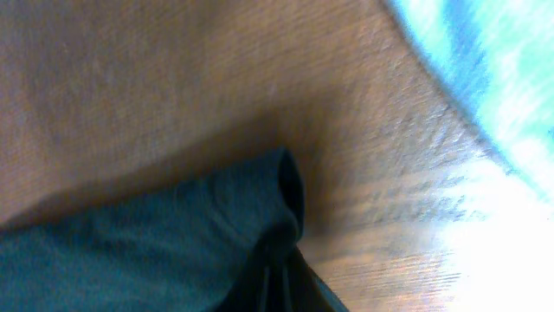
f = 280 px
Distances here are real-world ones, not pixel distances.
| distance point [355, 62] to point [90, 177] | 11 centimeters |
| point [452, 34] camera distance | 7 centimeters |
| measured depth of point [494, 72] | 6 centimeters |
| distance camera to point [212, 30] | 8 centimeters |
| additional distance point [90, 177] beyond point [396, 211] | 3 centimeters |
